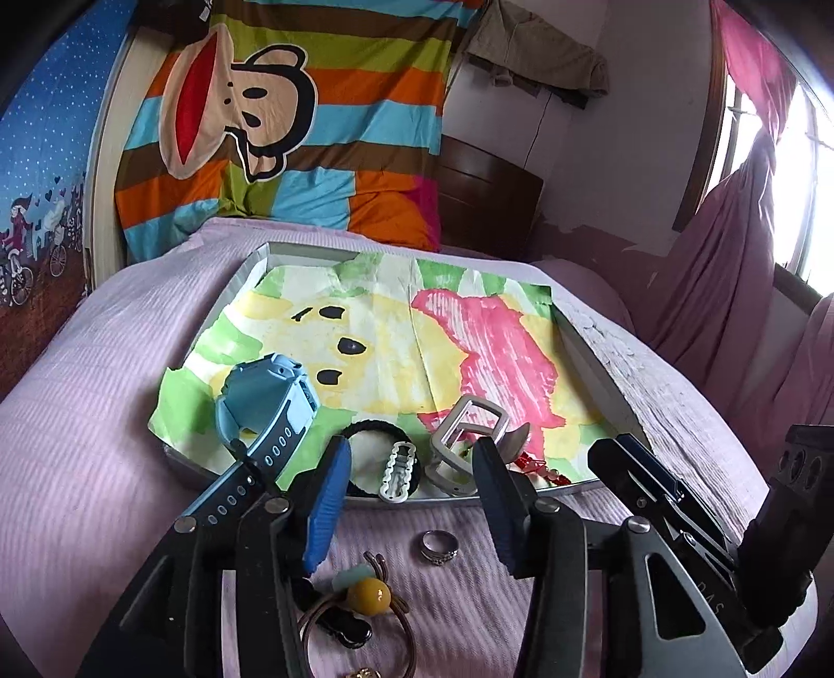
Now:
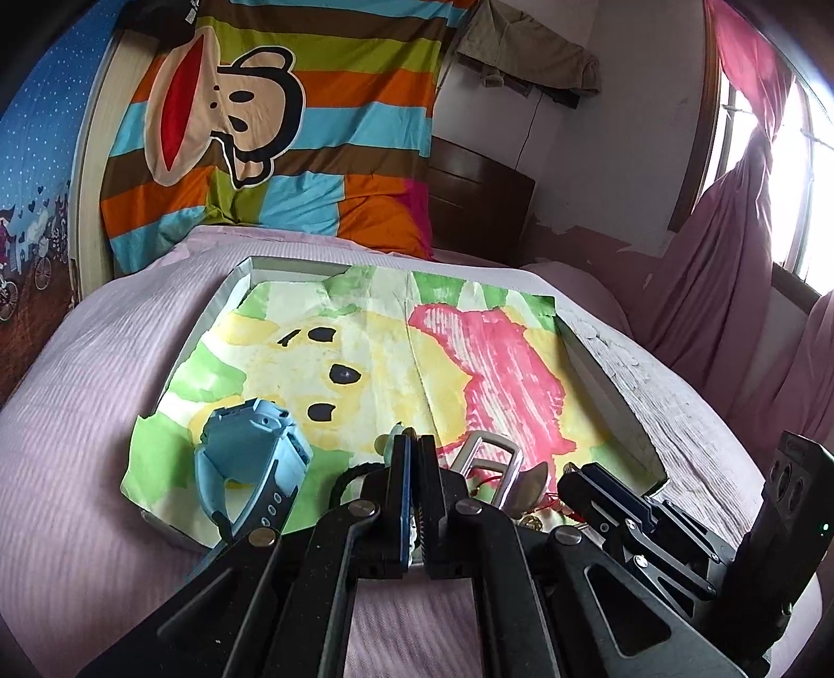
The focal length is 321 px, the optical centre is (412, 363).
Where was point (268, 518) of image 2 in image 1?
[278, 447]
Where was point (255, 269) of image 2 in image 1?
[271, 254]
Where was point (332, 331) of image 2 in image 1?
[341, 310]
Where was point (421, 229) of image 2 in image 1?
[430, 225]
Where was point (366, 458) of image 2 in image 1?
[367, 416]
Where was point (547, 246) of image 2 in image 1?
[553, 244]
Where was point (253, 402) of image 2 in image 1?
[271, 356]
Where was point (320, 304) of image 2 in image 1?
[331, 286]
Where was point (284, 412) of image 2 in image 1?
[298, 365]
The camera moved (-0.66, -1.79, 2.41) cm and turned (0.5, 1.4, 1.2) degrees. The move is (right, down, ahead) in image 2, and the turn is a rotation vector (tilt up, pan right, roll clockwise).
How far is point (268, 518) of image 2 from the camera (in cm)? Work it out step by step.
Same point in image 1: (278, 447)
Lens distortion: too large to triangulate
Depth ≈ 9.8 cm
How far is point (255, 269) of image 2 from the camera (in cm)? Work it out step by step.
Same point in image 1: (271, 254)
Lens distortion: too large to triangulate
Depth ≈ 26.3 cm
